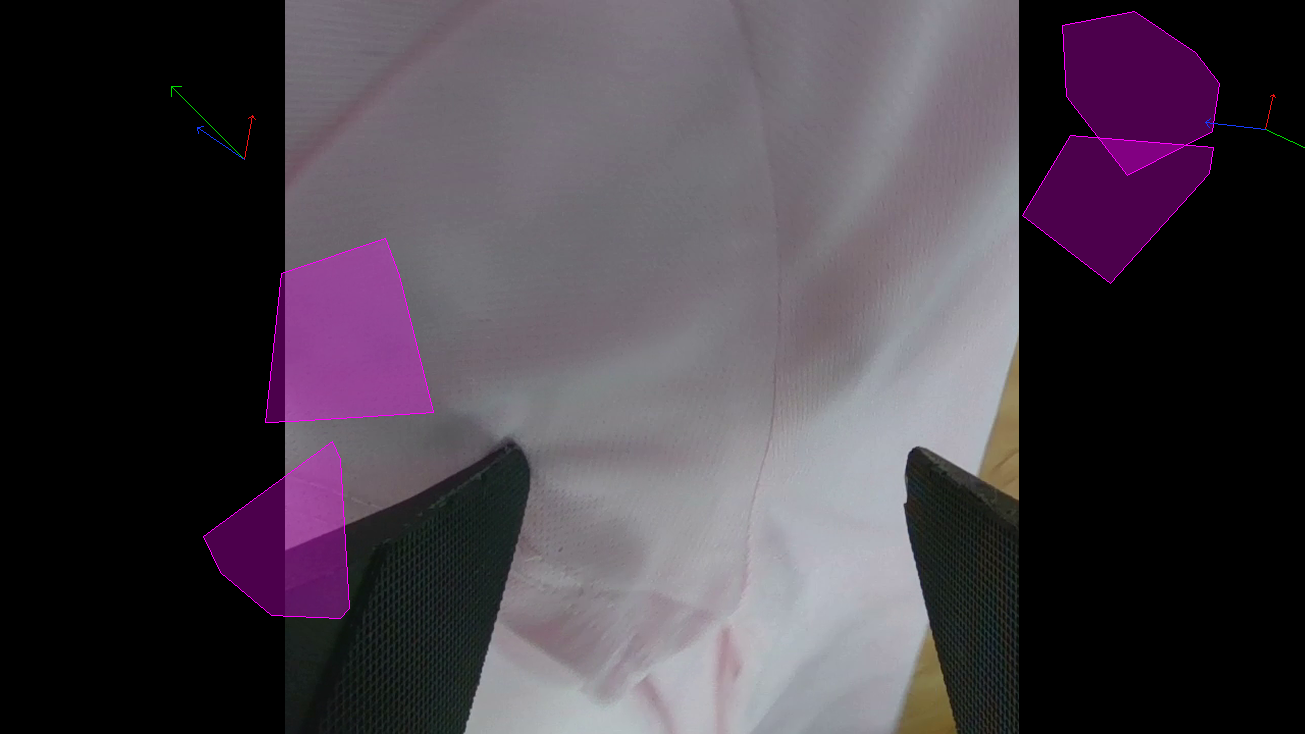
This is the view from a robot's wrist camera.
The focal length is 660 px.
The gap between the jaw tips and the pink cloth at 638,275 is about 45 mm.
